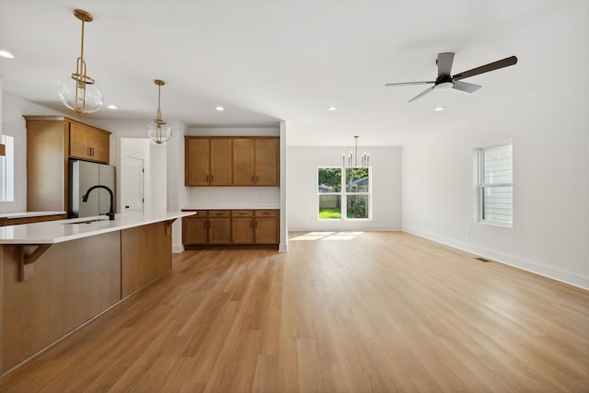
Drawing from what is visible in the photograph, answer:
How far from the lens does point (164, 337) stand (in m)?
2.17

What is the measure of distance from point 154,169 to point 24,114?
2.19 metres

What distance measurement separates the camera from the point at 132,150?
5883 millimetres

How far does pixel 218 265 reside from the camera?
4.48 meters

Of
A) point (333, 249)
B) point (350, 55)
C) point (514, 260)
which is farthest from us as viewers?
point (333, 249)

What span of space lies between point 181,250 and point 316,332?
415 centimetres

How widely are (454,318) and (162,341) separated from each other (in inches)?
97.5

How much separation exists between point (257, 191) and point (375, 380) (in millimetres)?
4954

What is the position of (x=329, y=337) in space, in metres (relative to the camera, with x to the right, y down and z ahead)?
(0.28, 1.11, 2.17)

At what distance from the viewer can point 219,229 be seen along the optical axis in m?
5.68

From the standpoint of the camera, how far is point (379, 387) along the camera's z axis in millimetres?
1601

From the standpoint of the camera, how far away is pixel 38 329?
1939mm

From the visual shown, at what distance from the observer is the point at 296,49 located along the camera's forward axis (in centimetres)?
281

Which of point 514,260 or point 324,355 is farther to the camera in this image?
point 514,260

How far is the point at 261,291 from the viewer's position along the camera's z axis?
3.24 meters

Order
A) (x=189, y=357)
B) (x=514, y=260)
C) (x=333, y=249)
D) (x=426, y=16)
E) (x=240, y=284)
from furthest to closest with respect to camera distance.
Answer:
1. (x=333, y=249)
2. (x=514, y=260)
3. (x=240, y=284)
4. (x=426, y=16)
5. (x=189, y=357)

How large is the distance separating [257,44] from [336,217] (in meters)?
6.58

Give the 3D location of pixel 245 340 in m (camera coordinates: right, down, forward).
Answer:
(-0.38, 1.11, 2.12)

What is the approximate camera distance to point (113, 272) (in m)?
2.83

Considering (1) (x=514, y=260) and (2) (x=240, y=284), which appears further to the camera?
(1) (x=514, y=260)

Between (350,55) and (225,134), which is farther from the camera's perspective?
(225,134)

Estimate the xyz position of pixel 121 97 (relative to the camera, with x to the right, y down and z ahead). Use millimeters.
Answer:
(-2663, -1525, 4227)

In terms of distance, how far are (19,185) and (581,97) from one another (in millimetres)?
7841
